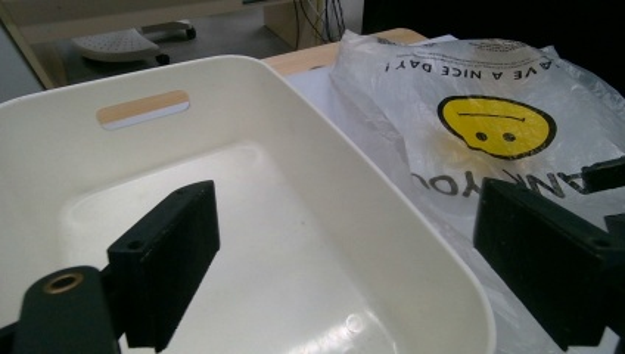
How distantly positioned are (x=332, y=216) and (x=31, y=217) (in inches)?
8.34

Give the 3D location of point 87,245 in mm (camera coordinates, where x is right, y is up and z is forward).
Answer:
(-174, -53, 245)

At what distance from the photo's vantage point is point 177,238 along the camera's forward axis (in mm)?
75

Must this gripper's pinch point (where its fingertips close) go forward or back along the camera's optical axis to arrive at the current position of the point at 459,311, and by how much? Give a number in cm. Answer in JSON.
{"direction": "forward", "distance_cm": 3.4}

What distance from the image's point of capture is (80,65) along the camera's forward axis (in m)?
1.58

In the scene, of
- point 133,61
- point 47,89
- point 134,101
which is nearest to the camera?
point 134,101

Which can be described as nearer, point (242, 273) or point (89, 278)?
point (89, 278)

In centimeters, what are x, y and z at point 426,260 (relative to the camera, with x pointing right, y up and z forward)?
(5.9, -4.3, 16.5)

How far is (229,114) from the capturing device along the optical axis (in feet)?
0.99

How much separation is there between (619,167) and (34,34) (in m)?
1.50

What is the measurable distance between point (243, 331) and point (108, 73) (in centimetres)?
175.0

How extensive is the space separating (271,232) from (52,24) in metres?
1.30

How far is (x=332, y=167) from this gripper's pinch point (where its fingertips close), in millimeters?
111

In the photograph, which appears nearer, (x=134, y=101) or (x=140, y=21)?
(x=134, y=101)

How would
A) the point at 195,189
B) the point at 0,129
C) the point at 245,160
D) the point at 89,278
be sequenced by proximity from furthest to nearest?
the point at 245,160
the point at 0,129
the point at 195,189
the point at 89,278

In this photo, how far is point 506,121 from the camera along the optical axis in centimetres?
35.1

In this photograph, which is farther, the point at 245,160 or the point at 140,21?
the point at 140,21

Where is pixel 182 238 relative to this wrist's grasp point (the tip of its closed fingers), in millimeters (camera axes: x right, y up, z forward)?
(-41, -7, -36)

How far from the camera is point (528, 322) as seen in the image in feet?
0.72

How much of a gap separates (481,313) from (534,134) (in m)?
0.28

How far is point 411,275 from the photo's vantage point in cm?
17.9

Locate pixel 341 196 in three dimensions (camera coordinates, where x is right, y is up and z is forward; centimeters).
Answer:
(2.0, -1.4, 22.5)

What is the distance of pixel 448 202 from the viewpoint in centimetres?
29.2

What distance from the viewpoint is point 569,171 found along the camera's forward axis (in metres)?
0.31

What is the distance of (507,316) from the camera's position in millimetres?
221

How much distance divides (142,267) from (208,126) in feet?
0.84

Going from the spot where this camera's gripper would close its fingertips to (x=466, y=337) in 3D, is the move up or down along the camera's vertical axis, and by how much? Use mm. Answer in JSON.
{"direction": "down", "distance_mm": 64}
